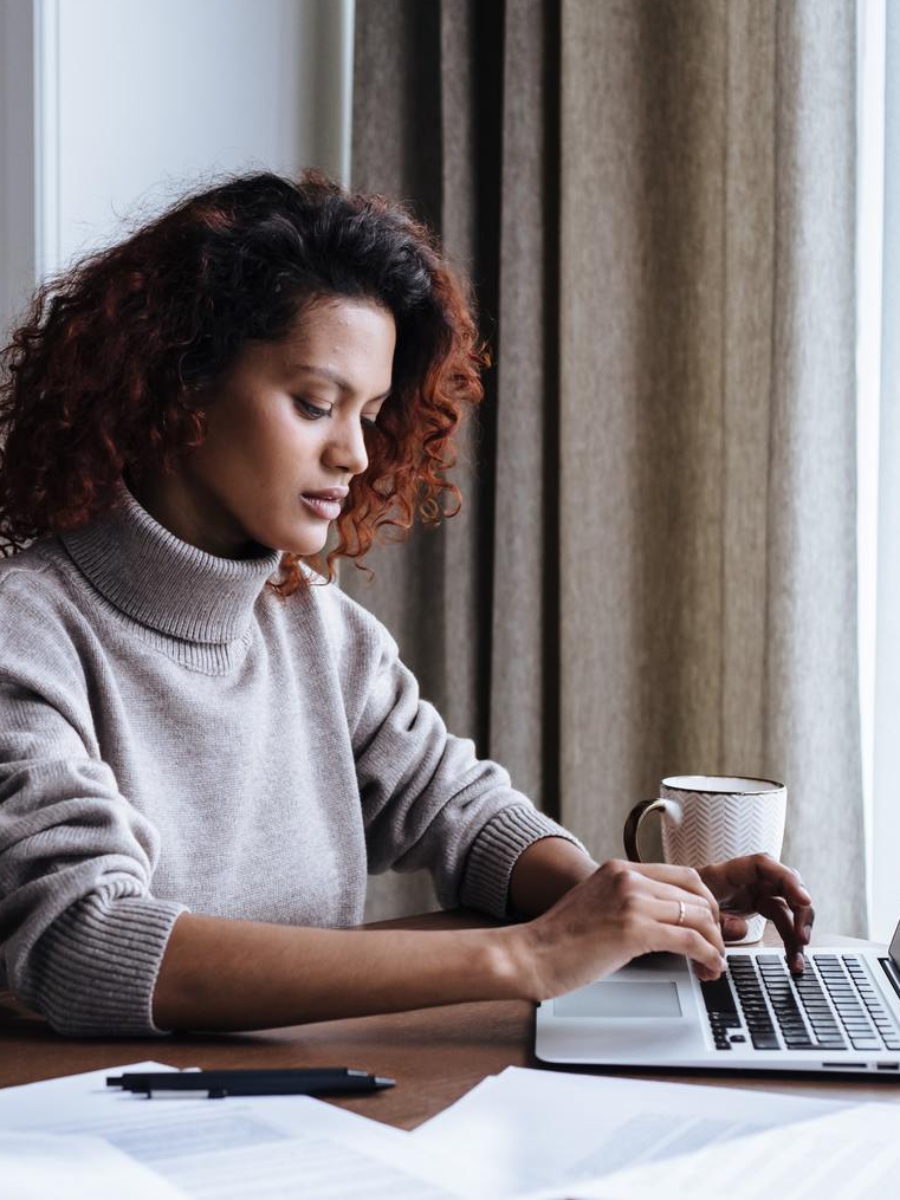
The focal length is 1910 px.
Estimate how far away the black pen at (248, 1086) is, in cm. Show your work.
Edges: (107, 1086), (394, 1081)
Real size across the view ≈ 14.9 cm
Size in the image = √((394 − 107)² + (1086 − 1081)²) = 287 px
Depth = focal length × real size ÷ size in the image = 1910 × 14.9 ÷ 287 = 99.2 cm
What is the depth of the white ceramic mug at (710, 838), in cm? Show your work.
Edges: (738, 777), (739, 943)
Real size across the view ≈ 11.5 cm
Size in the image = √((739 − 738)² + (943 − 777)²) = 166 px
Depth = focal length × real size ÷ size in the image = 1910 × 11.5 ÷ 166 = 132.3 cm
